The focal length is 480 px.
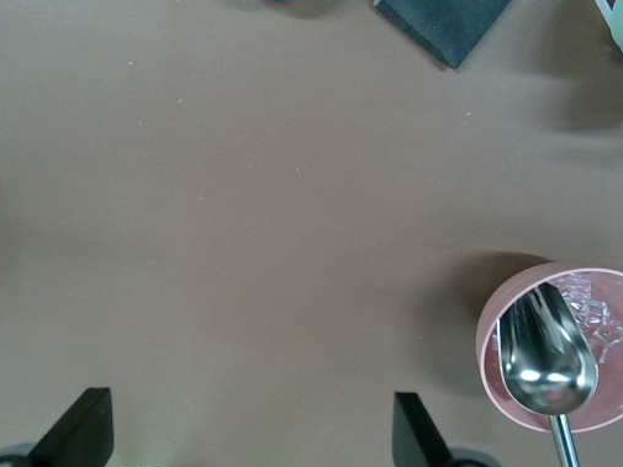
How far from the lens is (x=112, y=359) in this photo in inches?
24.41

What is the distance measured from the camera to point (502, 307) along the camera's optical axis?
0.51 metres

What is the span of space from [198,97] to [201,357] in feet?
1.08

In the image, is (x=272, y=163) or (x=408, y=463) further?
(x=272, y=163)

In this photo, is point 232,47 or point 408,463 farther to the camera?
point 232,47

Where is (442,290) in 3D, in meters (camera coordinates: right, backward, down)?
(0.160, -0.594, 0.069)

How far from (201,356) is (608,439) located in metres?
0.56

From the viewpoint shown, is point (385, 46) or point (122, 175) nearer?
point (385, 46)

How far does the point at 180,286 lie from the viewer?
0.59 metres

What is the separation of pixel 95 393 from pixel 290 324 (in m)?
0.47

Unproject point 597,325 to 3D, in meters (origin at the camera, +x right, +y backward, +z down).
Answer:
(0.333, -0.570, 0.108)

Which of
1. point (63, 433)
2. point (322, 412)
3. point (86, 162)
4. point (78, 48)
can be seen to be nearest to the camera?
point (63, 433)

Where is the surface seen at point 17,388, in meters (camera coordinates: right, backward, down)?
(-0.403, -0.633, 0.213)

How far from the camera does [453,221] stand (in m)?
0.57

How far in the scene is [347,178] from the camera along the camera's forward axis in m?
0.55

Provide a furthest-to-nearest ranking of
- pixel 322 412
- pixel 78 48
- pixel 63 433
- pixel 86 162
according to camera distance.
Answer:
pixel 322 412, pixel 86 162, pixel 78 48, pixel 63 433

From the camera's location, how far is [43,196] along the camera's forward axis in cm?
55.2

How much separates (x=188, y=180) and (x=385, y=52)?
26.1 centimetres

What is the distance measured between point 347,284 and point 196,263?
18.6cm

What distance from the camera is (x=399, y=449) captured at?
0.463 feet

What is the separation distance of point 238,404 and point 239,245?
0.749 feet

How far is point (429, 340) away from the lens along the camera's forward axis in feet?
2.02

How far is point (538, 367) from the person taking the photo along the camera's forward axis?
54.0 centimetres
